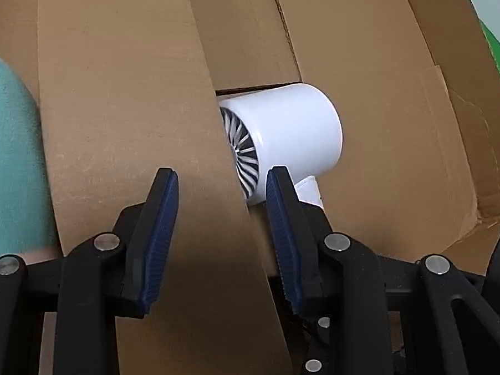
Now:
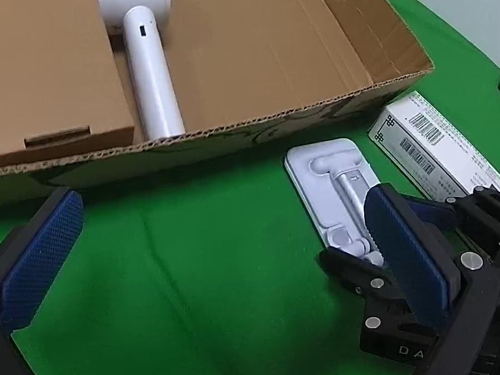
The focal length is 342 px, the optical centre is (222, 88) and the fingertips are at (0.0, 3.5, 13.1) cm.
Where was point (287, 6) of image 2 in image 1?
[417, 110]
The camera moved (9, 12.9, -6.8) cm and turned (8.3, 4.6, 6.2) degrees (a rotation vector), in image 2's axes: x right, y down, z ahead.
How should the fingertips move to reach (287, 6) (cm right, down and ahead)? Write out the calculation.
Match in image 1: (417, 110)
Lens distortion: noticeable, but triangulation still works here
Corrected for the turn = (417, 110) rotated by (-8.3, -4.6, -6.2) degrees = (389, 139)
Shift in y = 139 - 6 = 133 px
Pixels from centre = 139 - 88 = 51 px
Depth = (focal length × move down - pixels from centre × move ahead) / shift = (342 × 12.9 - 51 × (-6.8)) / 133 = (4411.8 - (-346.8)) / 133 = 4758.6 / 133 = 35.8 cm
Right of the camera ≈ 7.1 cm
Down from the camera ≈ -8.9 cm
Offset = (right, down, depth) - fingertips = (7.1, -8.9, 35.8) - (0.0, 3.5, 13.1) = (7.1, -12.4, 22.7) cm
Between the fingers? no
